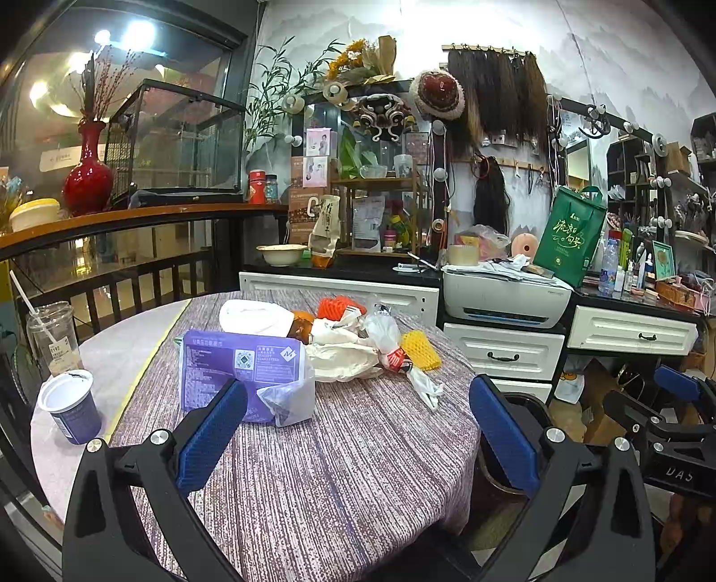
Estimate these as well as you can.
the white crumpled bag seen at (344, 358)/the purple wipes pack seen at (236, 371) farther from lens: the white crumpled bag
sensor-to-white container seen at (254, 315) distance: 37.8 cm
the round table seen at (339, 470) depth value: 21.1 cm
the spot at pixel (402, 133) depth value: 103.5 cm
